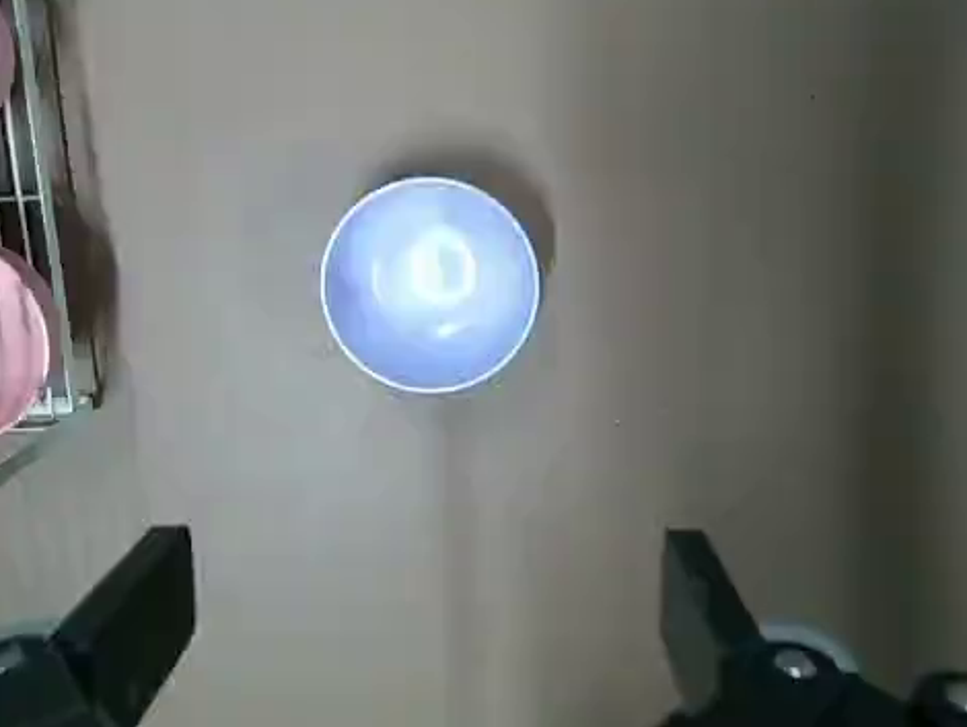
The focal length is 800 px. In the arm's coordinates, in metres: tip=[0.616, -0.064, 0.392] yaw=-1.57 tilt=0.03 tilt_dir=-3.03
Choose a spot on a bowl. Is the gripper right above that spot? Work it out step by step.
Bowl: at (426, 270)
Where the gripper would land: (469, 267)
Error right in the picture ≈ -0.028 m
Error up in the picture ≈ -0.002 m
Picture right, in the arm's axes = (cos(yaw), sin(yaw)) = (cos(-1.57), sin(-1.57)) = (0.001, -1.000)
Picture up, in the arm's axes = (-sin(yaw), cos(yaw)) = (1.000, 0.001)
Move = error right · picture right + error up · picture up = -0.028 · (0.001, -1.000) + (-0.002) · (1.000, 0.001) = (-0.002, 0.028) m
Target = tip + move = (0.616, -0.064) + (-0.002, 0.028) = (0.614, -0.036) m
Length of the move = √((-0.002)² + 0.028²) = 0.028 m
Lined up (within 0.02 m)? 0.028 ≥ 0.02, so no
